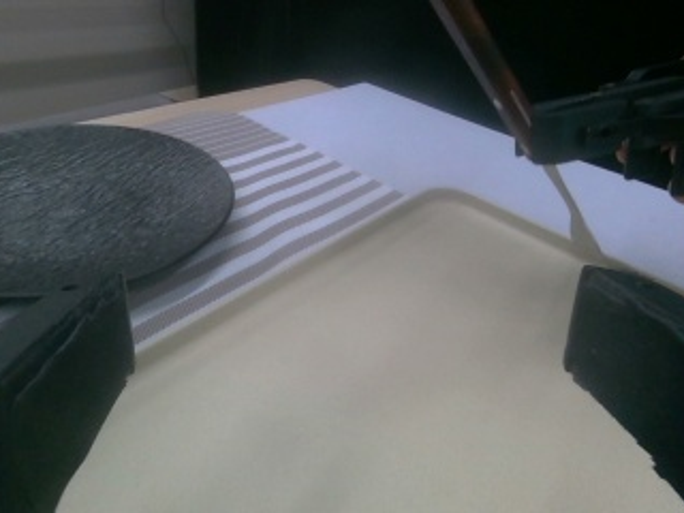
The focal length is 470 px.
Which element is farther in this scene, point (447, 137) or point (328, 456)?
point (447, 137)

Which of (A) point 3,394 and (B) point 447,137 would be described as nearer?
(A) point 3,394

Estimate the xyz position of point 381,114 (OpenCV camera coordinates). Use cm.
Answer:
(4.6, -16.9, 55.9)

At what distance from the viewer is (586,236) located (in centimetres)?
39.6

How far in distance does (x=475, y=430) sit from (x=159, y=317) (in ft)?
0.558

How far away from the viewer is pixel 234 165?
397mm

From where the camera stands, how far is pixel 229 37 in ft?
4.876

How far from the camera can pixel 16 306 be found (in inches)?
9.10

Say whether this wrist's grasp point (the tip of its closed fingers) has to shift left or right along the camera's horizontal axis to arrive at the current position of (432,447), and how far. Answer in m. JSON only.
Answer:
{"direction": "right", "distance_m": 0.041}

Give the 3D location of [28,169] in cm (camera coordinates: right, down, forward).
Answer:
(-22.7, -6.3, 31.6)

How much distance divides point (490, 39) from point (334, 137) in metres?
0.290

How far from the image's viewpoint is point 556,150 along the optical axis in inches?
8.53

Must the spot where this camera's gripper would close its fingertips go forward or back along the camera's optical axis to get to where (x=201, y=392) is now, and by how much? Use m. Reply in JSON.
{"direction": "forward", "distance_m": 0.096}

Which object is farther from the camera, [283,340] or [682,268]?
[682,268]

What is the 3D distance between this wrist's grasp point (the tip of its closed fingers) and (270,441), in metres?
0.115

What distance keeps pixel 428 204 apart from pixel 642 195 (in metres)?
0.246

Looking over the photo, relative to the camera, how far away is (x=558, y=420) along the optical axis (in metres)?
0.237

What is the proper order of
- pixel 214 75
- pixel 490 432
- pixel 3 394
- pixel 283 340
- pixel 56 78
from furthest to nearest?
pixel 214 75 > pixel 56 78 > pixel 283 340 > pixel 490 432 > pixel 3 394

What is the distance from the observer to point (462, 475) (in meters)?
0.203

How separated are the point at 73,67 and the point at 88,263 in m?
1.443

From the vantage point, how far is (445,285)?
0.308 m

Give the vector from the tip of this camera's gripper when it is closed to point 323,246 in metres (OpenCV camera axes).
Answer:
(-0.012, -0.014, 0.189)

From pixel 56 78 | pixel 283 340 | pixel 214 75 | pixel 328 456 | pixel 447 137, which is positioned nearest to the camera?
pixel 328 456

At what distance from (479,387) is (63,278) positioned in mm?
226

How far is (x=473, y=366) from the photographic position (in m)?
0.256

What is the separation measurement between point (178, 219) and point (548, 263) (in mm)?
263

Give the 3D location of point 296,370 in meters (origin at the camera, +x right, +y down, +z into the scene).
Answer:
(-0.023, 0.057, 0.231)
